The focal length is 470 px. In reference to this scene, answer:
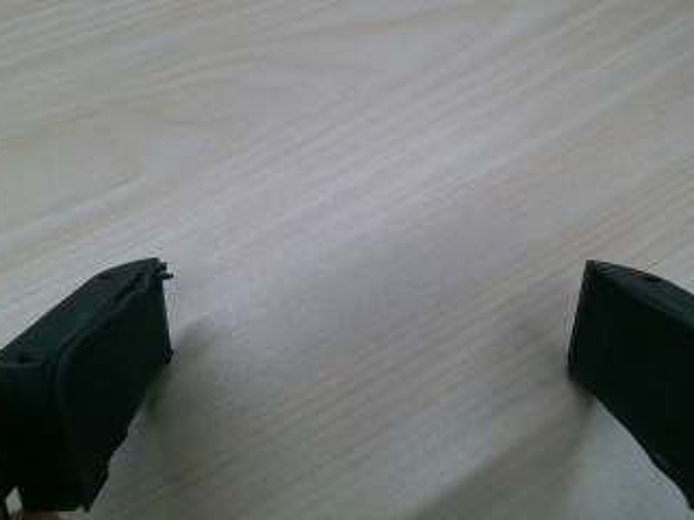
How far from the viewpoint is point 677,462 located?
0.231 ft

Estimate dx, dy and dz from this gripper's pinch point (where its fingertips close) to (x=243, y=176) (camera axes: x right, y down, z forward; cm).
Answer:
(-3.2, -2.8, 0.8)

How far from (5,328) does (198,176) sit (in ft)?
0.184

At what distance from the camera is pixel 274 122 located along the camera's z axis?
0.129m

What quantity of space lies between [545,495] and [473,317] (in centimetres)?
3.7

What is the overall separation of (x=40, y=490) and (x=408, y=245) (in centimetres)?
8.4

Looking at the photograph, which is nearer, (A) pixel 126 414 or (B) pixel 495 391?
(A) pixel 126 414

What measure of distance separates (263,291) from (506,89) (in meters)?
0.092

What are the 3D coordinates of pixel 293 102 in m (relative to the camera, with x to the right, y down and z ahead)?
(-0.015, -0.045, 0.133)

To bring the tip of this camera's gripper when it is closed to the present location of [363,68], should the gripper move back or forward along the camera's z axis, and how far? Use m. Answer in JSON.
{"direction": "forward", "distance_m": 0.027}

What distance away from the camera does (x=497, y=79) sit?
0.459ft

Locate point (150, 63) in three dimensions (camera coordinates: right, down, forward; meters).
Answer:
(-0.059, -0.059, 0.138)

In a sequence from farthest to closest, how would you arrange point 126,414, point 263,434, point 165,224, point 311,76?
point 311,76, point 165,224, point 263,434, point 126,414

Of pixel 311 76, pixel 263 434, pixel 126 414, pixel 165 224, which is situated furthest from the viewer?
pixel 311 76

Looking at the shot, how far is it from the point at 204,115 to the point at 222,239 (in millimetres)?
41

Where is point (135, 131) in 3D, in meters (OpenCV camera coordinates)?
(-0.058, -0.036, 0.126)

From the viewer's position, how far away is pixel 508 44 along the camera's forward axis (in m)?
0.147

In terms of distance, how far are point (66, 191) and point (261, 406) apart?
0.247 ft

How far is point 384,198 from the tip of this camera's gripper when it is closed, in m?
0.023

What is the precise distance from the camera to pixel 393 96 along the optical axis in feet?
0.444

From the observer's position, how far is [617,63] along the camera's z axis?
0.144 meters

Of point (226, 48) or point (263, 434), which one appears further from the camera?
point (226, 48)

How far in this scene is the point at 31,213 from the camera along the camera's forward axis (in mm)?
113

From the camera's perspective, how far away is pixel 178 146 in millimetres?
124

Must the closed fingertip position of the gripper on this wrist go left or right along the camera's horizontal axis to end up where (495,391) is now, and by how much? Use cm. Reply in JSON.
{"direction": "right", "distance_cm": 2.6}

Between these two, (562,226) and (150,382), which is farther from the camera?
(562,226)

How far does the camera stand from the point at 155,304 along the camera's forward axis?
0.082m
